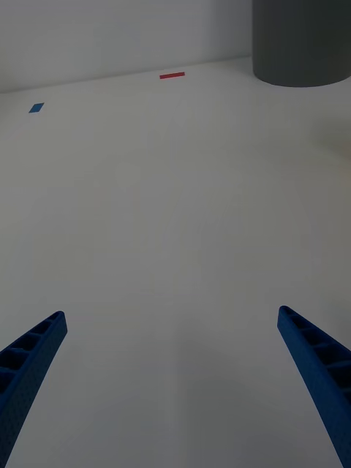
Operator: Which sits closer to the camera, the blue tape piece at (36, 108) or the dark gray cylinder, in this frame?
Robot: The dark gray cylinder.
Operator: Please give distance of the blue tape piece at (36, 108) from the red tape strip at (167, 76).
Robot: 23.7 cm.
